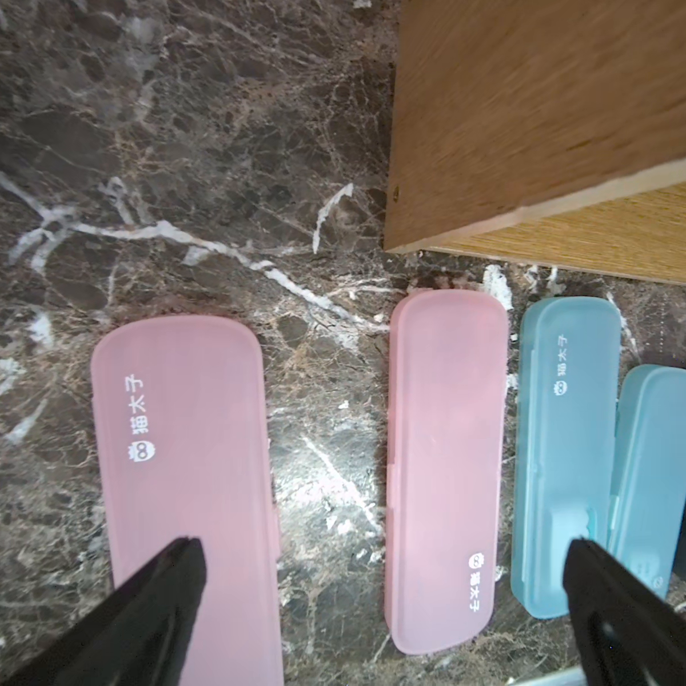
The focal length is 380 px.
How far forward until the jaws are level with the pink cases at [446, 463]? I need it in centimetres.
Approx. 11.7 cm
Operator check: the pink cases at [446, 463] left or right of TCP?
Right
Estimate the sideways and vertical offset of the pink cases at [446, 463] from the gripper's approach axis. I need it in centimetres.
3.9 cm to the right, 8.2 cm down
